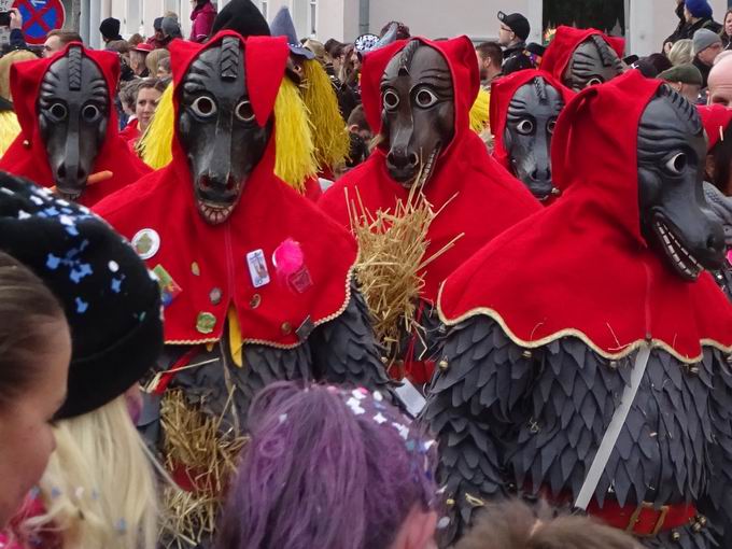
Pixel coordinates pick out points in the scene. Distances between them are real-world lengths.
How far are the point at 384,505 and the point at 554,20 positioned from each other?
16480 mm

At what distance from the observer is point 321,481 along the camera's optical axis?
2322 millimetres

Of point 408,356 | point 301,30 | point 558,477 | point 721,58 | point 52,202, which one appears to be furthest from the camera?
point 301,30

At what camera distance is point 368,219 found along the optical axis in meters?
5.93

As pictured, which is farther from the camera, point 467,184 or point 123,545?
point 467,184

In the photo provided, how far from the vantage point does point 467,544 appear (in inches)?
99.2

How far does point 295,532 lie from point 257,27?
393cm

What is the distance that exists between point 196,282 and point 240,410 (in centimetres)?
39

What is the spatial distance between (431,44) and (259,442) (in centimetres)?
384

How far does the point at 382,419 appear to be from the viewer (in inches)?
97.3

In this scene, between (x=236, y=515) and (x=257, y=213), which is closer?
(x=236, y=515)

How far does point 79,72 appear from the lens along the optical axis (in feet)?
20.9

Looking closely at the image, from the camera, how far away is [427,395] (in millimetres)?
4156

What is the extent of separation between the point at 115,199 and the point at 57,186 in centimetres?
173

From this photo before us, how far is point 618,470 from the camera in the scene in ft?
12.6

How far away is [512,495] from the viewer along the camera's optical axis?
3.93 meters

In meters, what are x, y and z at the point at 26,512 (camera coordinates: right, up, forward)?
(-0.52, -0.37, 2.41)

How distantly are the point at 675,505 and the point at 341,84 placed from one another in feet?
23.6

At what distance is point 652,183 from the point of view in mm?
3930

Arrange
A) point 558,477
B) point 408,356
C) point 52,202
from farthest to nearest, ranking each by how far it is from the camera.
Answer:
point 408,356
point 558,477
point 52,202

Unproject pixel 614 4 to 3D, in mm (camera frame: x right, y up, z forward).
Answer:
(2873, 3123, 18125)

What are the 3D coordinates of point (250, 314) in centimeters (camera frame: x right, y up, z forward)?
(-32, -11, 435)

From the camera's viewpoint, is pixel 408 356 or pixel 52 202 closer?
pixel 52 202
